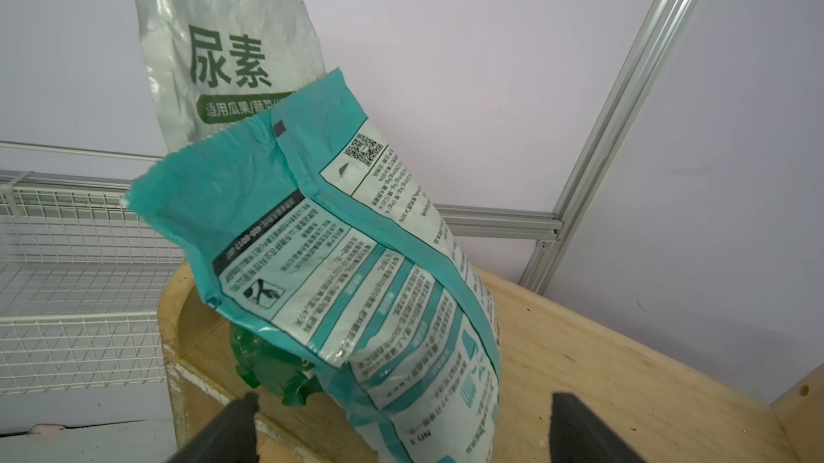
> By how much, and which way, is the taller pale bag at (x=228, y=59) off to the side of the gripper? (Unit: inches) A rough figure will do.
About 3 in left.
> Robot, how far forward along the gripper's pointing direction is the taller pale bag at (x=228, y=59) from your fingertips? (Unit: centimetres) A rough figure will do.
That'd be 11 cm.
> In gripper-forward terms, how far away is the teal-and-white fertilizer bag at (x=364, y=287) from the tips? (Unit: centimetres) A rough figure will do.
5 cm or so.
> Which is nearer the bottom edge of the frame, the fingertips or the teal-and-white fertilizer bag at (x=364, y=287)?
The fingertips are nearer the bottom of the frame than the teal-and-white fertilizer bag at (x=364, y=287).
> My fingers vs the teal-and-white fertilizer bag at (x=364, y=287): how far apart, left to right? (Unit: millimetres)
For the teal-and-white fertilizer bag at (x=364, y=287): 15 mm left.
